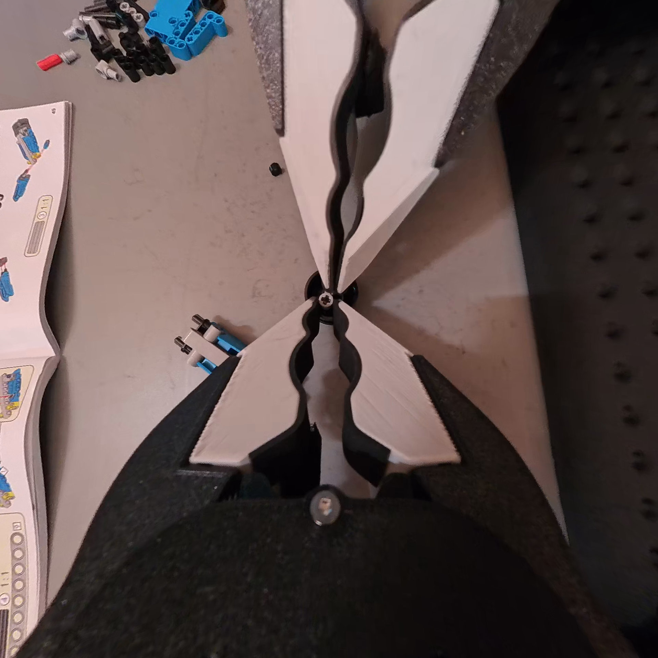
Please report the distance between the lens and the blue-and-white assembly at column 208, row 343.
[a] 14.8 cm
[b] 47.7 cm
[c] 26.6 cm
a
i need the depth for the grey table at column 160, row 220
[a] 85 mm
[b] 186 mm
b
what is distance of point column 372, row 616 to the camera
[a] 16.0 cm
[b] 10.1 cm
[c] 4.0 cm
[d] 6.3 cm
c
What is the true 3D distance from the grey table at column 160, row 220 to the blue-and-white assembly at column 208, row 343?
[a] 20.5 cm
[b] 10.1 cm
b
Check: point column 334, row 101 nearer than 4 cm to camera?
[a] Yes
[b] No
b
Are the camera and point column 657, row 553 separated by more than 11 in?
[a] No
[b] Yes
a
